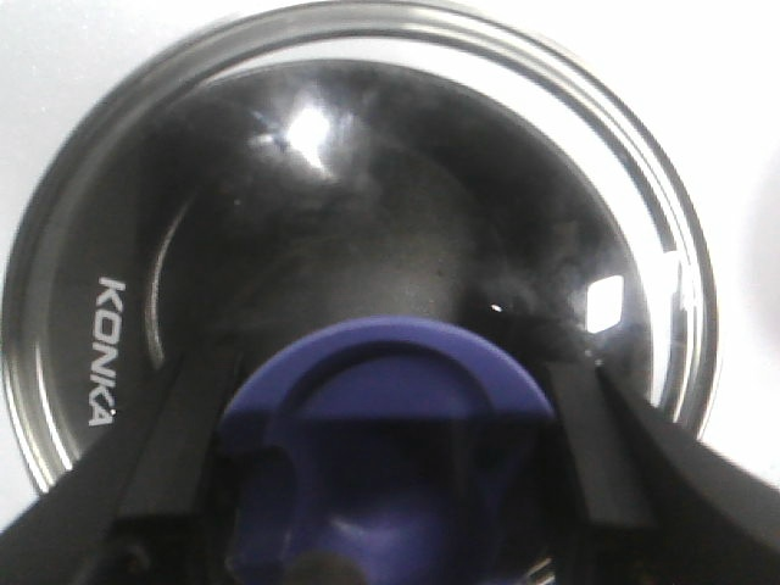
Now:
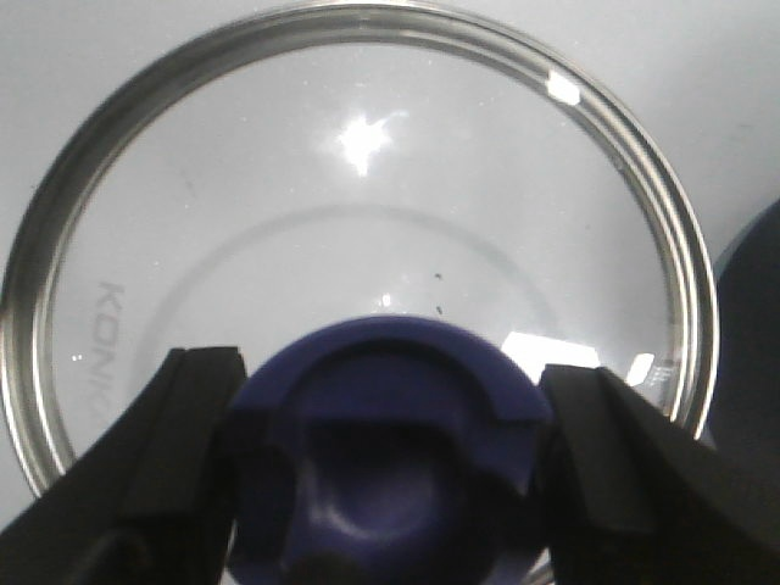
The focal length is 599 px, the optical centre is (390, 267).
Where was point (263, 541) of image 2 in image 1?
moved
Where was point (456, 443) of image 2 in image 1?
moved
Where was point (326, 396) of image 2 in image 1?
moved
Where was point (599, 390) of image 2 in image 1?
on the gripper
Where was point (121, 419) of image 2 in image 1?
on the gripper
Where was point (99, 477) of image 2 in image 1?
on the gripper
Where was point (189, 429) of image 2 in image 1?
on the gripper
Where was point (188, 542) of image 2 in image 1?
on the gripper
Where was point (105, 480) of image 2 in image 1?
on the gripper
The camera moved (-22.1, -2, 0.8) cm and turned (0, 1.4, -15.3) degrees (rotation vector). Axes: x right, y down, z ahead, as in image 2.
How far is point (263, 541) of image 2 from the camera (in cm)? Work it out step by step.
Same point in image 1: it moved, so can't triangulate
Depth by eye ≈ 9.4 cm
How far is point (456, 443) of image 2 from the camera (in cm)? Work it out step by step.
Same point in image 1: it moved, so can't triangulate
Depth by eye ≈ 9.4 cm
